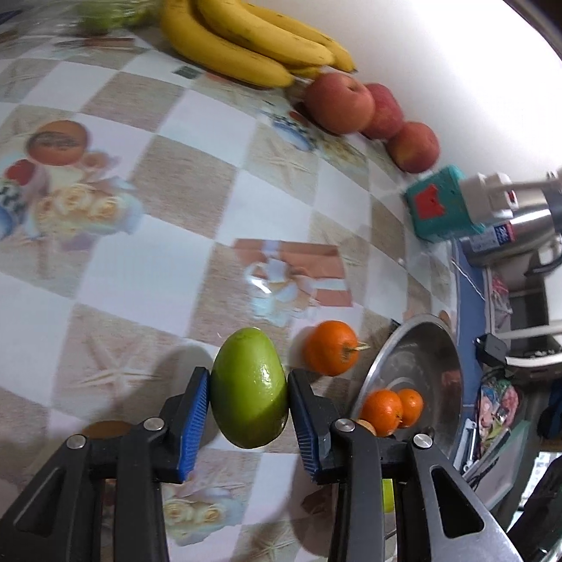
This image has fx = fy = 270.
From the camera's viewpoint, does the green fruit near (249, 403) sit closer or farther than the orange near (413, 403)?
closer
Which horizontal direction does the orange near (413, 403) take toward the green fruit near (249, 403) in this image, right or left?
left
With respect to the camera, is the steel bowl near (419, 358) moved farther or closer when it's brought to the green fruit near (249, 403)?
closer
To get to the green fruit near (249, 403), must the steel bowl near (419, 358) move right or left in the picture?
left
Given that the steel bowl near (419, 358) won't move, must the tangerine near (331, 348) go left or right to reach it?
right
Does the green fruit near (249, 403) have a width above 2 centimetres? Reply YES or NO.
YES
